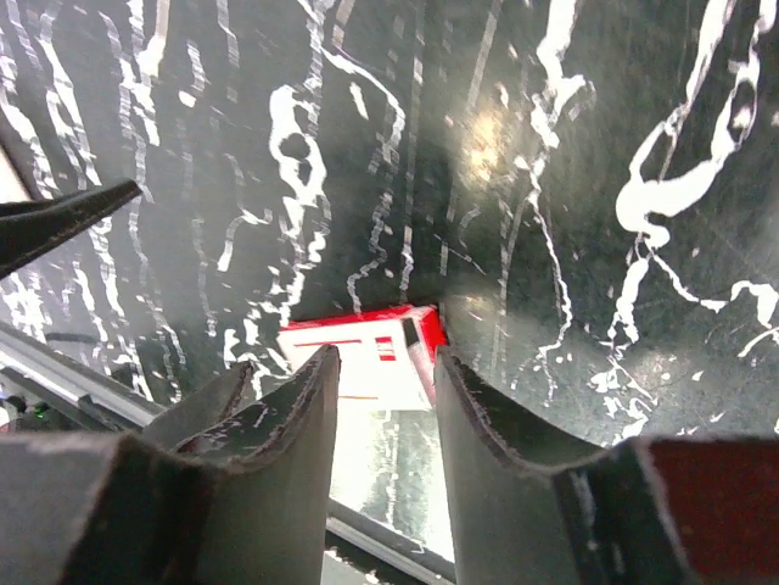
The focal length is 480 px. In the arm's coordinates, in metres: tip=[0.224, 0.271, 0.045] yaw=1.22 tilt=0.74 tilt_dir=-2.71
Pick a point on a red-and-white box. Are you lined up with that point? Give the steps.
Red-and-white box: pixel (387, 346)
Where the gripper would land if lowered straight down: (438, 322)
Gap right in the image ≈ -0.018 m
Gap up in the image ≈ -0.011 m
Image right, in the arm's axes = (cos(yaw), sin(yaw)) = (cos(1.22), sin(1.22)) = (0.344, 0.939)
Image up, in the arm's axes = (-sin(yaw), cos(yaw)) = (-0.939, 0.344)
Move = gap right × image right + gap up × image up = -0.018 × (0.344, 0.939) + (-0.011) × (-0.939, 0.344) = (0.004, -0.021) m
Target = tip + move = (0.224, 0.271) + (0.004, -0.021) = (0.228, 0.250) m
Length of the move = √(0.004² + (-0.021)²) = 0.021 m
Lined up (within 0.02 m)? 0.021 ≥ 0.02, so no
